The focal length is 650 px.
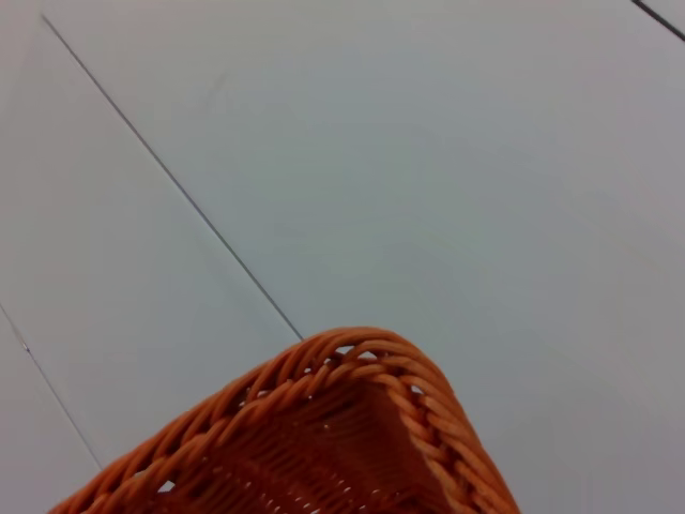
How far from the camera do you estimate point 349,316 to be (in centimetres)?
58.3

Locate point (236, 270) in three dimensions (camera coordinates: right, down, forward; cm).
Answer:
(-11.3, 1.2, 64.5)

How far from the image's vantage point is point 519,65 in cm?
48.4

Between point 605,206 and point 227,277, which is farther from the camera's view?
point 227,277

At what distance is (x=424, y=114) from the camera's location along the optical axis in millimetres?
529

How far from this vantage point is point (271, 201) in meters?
0.621

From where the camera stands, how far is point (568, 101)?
18.44 inches

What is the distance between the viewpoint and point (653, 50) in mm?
432

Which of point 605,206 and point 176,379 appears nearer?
point 605,206

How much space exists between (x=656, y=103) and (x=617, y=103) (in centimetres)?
2.5

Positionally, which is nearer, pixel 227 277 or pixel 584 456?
pixel 584 456

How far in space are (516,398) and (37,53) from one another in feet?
2.206

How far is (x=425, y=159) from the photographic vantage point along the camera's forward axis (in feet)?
1.750

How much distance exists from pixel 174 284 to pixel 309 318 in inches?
6.55

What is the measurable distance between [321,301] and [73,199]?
0.344 meters

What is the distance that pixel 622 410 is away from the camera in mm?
470

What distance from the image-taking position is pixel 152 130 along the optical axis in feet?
2.281

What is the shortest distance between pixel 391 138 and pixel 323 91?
3.20 inches

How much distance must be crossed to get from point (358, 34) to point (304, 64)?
60 mm

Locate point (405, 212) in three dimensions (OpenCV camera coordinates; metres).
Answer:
(0.047, -0.039, 0.549)

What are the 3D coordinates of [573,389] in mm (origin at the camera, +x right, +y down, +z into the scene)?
(167, 98, 488)
